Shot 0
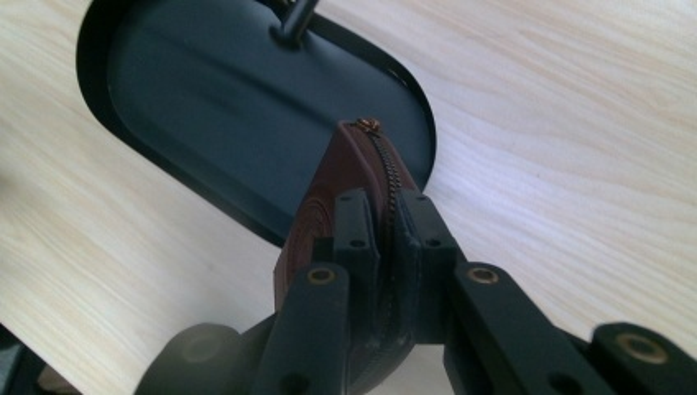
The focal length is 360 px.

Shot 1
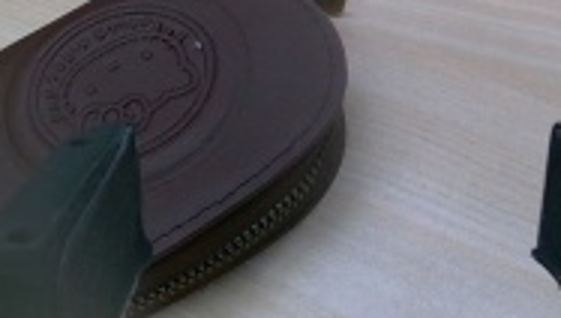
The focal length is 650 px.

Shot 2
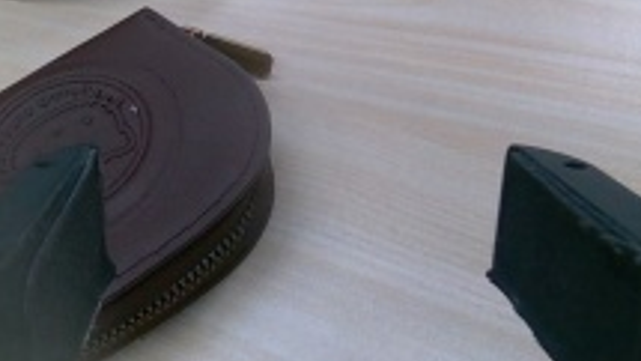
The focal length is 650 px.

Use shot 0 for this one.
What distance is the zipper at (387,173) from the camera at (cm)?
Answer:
approximately 13.3 cm
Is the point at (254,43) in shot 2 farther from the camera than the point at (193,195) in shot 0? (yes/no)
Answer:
no
